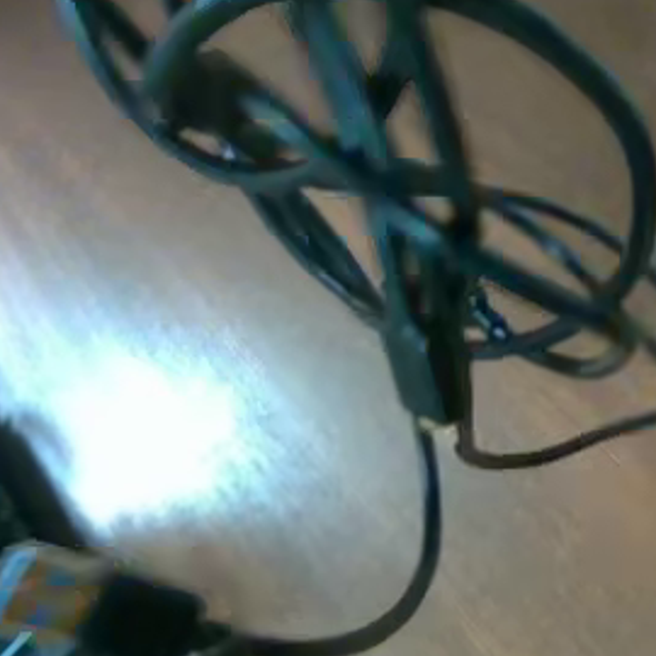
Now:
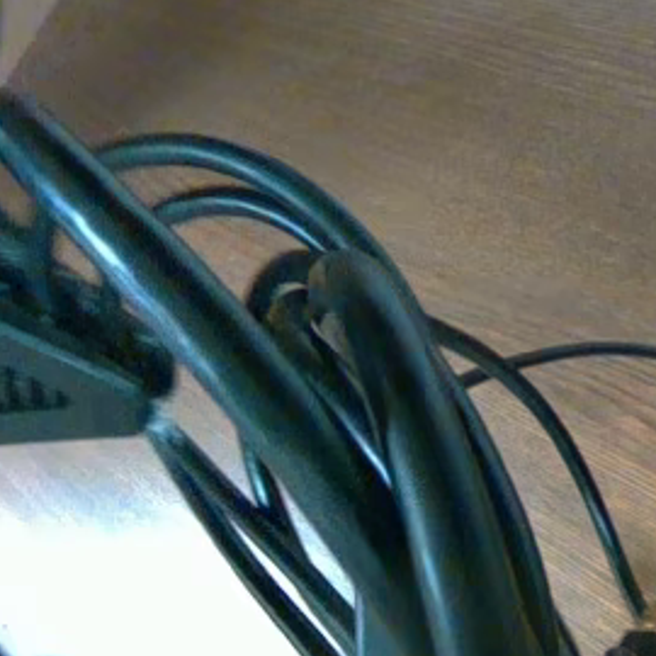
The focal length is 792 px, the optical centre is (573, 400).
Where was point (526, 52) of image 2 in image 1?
out of view
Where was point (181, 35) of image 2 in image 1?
out of view
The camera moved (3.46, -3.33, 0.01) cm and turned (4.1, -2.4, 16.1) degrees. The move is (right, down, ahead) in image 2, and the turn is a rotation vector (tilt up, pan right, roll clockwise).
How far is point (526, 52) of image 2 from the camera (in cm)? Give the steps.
In image 1: out of view, so can't triangulate
Depth by eye ~ 49.4 cm
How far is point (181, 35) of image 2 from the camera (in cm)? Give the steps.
In image 1: out of view, so can't triangulate
Depth by eye ~ 65.9 cm
